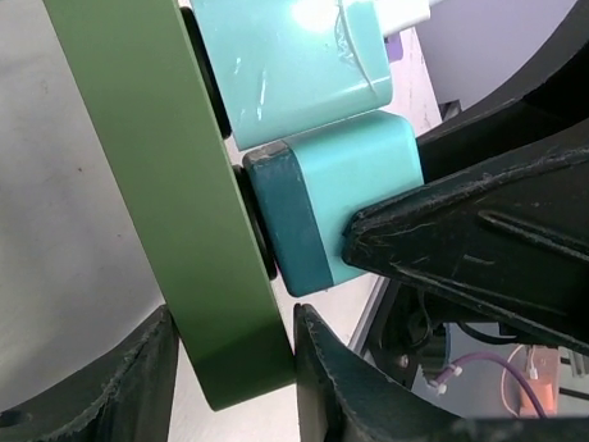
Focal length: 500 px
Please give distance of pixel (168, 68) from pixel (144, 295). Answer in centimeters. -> 11.8
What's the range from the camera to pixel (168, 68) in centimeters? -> 11.1
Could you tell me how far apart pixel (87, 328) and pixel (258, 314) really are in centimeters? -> 8.3
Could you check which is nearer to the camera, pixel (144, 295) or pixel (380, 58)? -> pixel (380, 58)
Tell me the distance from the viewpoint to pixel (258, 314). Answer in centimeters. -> 13.3
